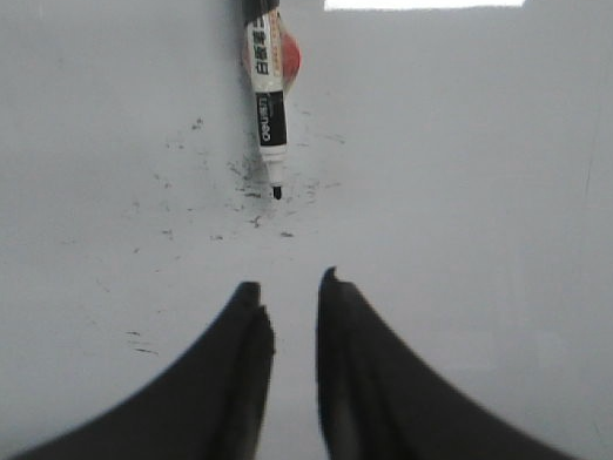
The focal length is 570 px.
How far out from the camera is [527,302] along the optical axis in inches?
14.00

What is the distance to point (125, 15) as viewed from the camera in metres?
0.289

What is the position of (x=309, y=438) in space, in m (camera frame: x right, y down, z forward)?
(0.002, 0.135, 0.387)

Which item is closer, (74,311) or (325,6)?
(325,6)

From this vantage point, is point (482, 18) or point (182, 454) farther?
point (482, 18)

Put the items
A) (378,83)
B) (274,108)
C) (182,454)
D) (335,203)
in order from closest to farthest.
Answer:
(182,454) < (274,108) < (378,83) < (335,203)

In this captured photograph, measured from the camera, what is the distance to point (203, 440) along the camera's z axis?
0.213 feet

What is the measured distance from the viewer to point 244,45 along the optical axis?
0.281m

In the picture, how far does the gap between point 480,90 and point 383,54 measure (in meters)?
0.057

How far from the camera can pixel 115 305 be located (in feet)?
1.138

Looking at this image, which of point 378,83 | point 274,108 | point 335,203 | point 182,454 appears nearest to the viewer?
point 182,454

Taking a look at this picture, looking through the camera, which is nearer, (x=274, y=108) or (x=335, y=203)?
(x=274, y=108)

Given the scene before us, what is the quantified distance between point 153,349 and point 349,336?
282 mm

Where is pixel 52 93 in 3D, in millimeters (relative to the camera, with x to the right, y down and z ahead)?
(-134, -72, 301)

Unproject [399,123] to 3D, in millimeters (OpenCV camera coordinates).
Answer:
(51, -58, 313)

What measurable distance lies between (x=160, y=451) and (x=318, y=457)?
0.354m

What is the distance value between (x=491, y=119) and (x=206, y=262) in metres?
0.181

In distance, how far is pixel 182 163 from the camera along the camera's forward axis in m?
0.318

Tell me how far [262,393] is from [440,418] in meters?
0.050

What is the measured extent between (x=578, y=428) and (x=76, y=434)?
0.396 metres

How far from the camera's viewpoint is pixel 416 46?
0.980 feet

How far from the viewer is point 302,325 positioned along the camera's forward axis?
0.356m

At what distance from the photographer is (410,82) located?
30.6cm
